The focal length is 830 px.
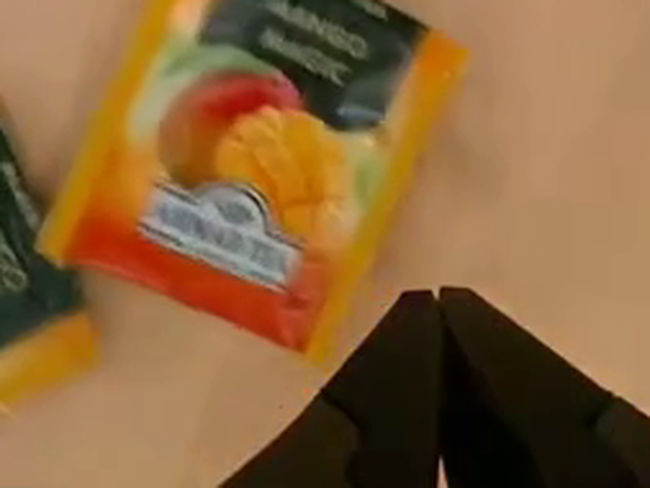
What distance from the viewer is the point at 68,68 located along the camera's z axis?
16.9 cm

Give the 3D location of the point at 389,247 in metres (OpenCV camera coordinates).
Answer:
(0.015, 0.001, 0.191)

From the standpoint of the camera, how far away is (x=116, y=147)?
0.17 meters

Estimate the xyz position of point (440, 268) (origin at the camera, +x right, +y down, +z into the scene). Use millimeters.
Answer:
(27, 5, 194)

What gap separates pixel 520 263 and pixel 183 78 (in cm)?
8.9

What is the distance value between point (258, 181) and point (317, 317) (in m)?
0.03

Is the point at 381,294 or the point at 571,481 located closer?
the point at 571,481

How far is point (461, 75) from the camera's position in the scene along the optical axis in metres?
0.19

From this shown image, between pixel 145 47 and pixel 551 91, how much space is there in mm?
93

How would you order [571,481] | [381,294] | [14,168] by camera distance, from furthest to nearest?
[381,294], [14,168], [571,481]

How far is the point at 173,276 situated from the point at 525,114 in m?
0.09

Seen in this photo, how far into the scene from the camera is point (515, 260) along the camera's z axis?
0.20 metres

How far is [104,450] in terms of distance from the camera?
18.6 centimetres

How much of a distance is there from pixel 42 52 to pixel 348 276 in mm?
80

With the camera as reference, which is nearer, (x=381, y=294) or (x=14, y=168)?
(x=14, y=168)

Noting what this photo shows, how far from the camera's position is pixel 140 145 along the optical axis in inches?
6.76

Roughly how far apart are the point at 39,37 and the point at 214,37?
35 millimetres

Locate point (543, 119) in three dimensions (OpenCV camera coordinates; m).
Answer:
(0.051, -0.029, 0.193)

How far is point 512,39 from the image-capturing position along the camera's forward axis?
18.7 cm

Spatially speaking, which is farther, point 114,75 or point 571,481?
point 114,75

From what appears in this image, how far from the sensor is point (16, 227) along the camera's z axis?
0.17 meters

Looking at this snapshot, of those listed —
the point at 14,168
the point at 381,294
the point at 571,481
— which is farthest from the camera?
the point at 381,294

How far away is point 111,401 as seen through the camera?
184mm
